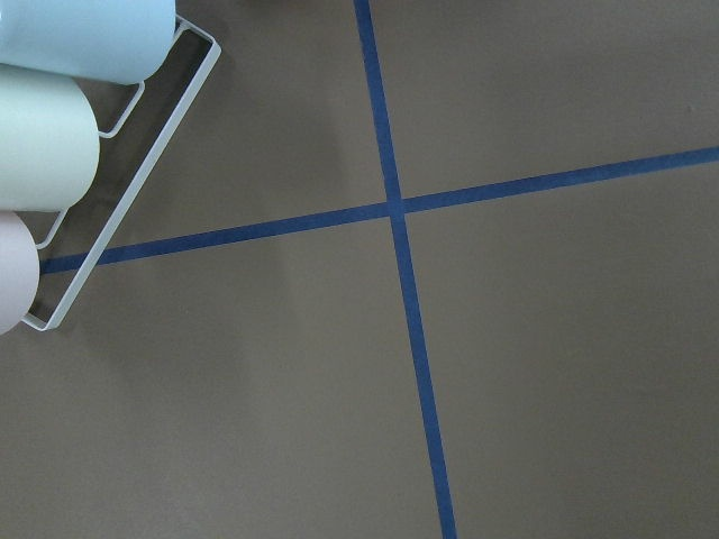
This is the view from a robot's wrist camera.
What's the depth to the spot at (x=149, y=481)? (Unit: millimetres) A rough figure will do. about 380 mm
How far is the spot at (x=702, y=33) from me, looking through this camera? (Unit: millimetres) A rough figure will do. about 349 mm
Camera distance of the spot at (x=398, y=414)? (Unit: millimetres) A rough figure will do. about 373 mm
Work out how far the spot at (x=713, y=21) is from the camera's viewpoint. (Unit: millimetres) A rough figure will do. about 348 mm
Range to the spot at (x=392, y=203)? (Unit: millimetres) A rough figure will do. about 368 mm
